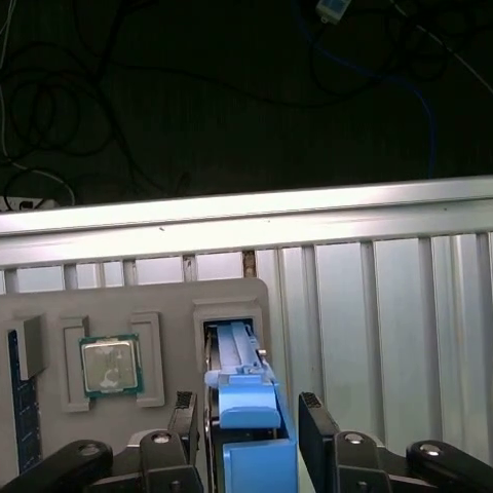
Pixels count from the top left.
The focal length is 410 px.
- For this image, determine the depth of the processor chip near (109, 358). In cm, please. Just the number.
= 25.0
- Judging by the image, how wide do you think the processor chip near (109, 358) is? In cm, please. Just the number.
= 3.3
